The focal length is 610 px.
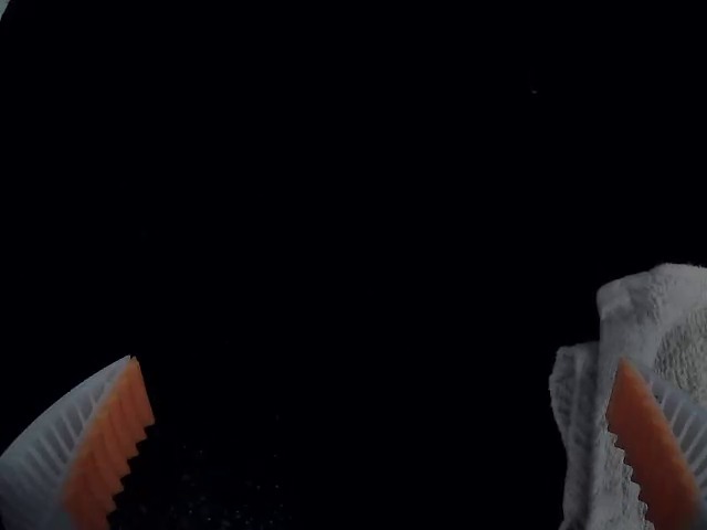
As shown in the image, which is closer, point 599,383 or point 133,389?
point 133,389

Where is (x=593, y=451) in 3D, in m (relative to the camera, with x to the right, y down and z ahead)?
(0.058, 0.049, 0.155)

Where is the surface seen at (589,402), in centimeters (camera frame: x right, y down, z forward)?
(5.8, 3.6, 16.0)

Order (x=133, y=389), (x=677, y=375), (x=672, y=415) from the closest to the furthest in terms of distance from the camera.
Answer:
1. (x=672, y=415)
2. (x=133, y=389)
3. (x=677, y=375)

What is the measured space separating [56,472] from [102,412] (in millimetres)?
17

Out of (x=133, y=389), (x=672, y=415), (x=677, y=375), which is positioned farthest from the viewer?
(x=677, y=375)

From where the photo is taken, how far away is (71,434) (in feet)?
0.277

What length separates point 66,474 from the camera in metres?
0.077

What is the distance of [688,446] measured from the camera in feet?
0.245

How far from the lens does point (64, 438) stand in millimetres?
83

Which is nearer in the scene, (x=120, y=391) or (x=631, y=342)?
(x=120, y=391)

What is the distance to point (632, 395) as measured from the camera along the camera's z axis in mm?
91

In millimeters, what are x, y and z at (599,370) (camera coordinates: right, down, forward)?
(59, 26, 158)

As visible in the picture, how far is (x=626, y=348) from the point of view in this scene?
0.153 meters

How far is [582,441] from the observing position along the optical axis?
0.159m

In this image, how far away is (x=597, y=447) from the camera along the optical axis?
0.155 metres

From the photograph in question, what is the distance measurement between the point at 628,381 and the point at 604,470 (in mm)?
72

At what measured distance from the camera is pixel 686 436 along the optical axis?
0.252 feet

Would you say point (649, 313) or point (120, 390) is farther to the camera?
point (649, 313)

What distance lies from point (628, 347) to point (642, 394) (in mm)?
70

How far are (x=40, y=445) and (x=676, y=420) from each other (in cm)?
10.1

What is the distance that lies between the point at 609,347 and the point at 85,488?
0.133m
